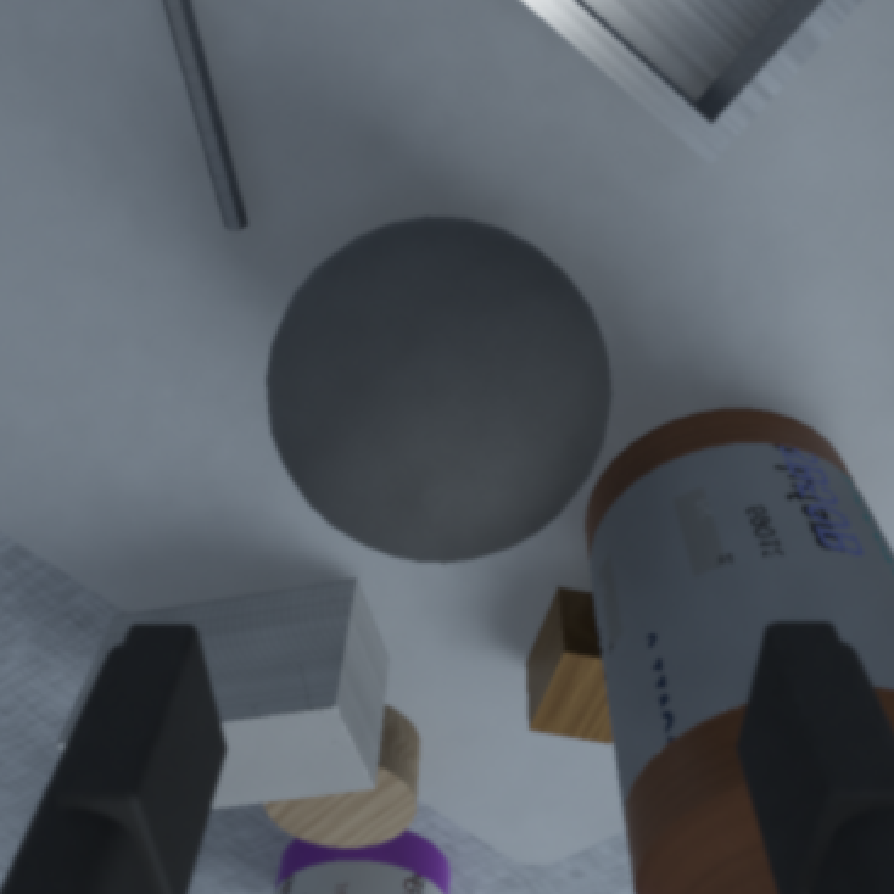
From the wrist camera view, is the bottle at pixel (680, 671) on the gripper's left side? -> No.
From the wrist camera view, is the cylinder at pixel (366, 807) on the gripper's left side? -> Yes.
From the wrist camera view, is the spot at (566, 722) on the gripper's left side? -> No.
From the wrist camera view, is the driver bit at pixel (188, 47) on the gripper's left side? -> Yes.
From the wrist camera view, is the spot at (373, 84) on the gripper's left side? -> Yes.
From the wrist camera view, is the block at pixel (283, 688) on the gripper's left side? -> Yes.
